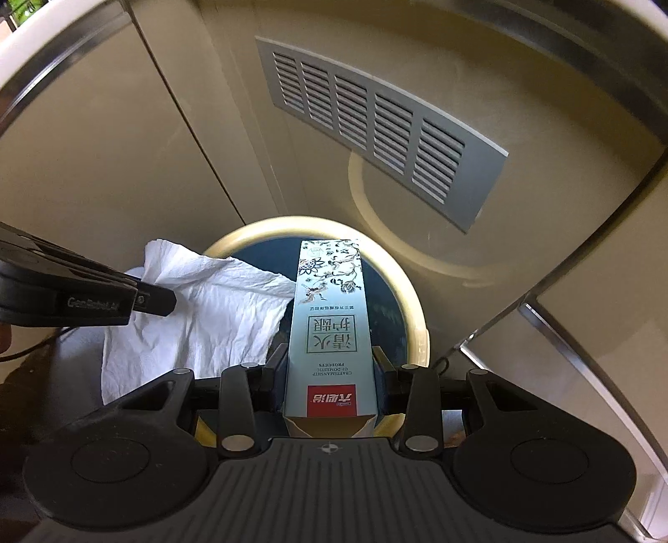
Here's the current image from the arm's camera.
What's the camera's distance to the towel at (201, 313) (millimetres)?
212 millimetres
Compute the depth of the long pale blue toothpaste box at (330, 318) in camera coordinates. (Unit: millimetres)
145 millimetres
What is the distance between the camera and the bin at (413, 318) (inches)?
11.9 inches
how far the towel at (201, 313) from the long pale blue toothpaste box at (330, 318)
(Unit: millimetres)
116 millimetres
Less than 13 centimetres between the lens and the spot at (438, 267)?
No
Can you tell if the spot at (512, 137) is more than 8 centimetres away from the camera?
Yes
